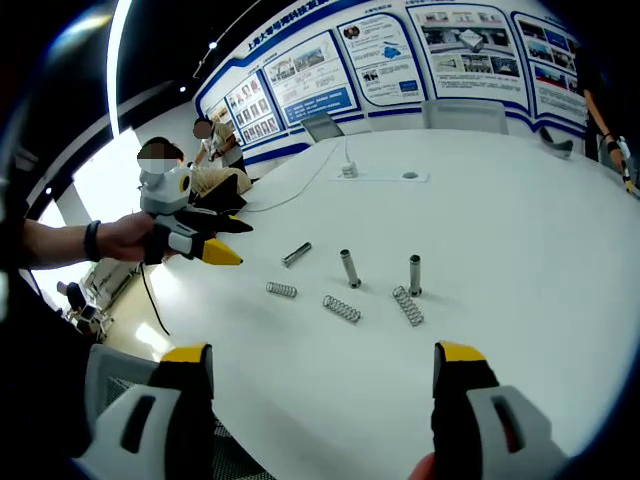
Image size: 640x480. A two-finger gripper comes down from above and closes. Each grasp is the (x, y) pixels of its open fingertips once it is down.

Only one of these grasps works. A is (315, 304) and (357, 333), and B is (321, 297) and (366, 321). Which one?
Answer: B

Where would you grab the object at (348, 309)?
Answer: [[319, 299], [368, 320]]

